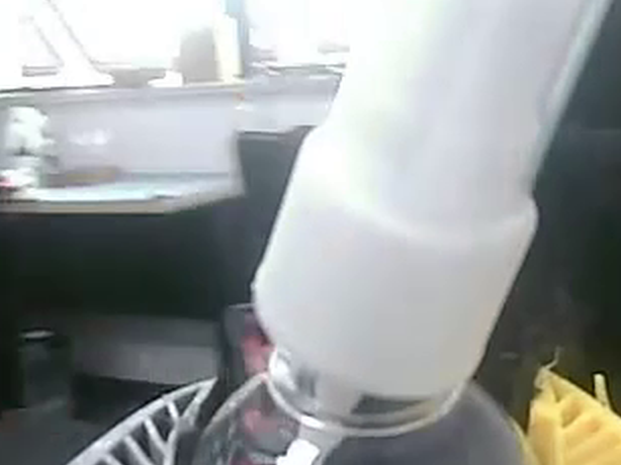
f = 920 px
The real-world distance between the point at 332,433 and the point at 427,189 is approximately 0.03 m.
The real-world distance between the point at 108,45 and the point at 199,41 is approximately 0.36 m.
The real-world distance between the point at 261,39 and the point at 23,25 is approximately 0.93 m.
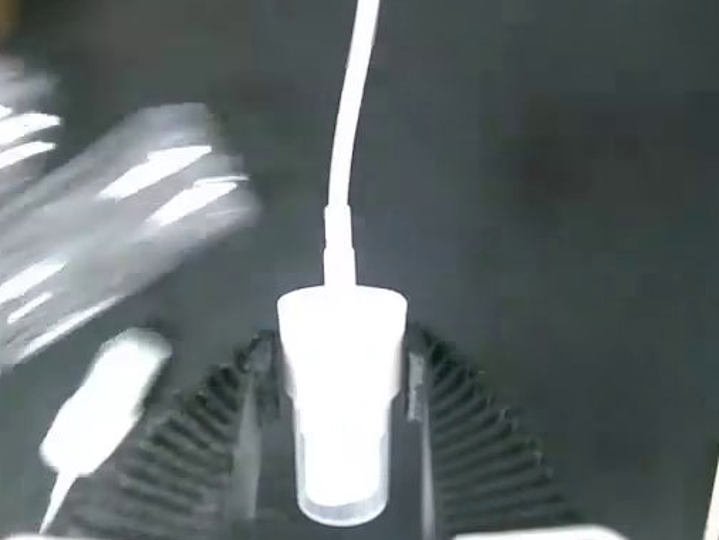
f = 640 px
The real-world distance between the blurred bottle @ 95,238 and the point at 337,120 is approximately 0.09 m.
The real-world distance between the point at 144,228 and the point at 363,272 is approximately 0.08 m.
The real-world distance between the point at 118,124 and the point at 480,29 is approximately 0.12 m.
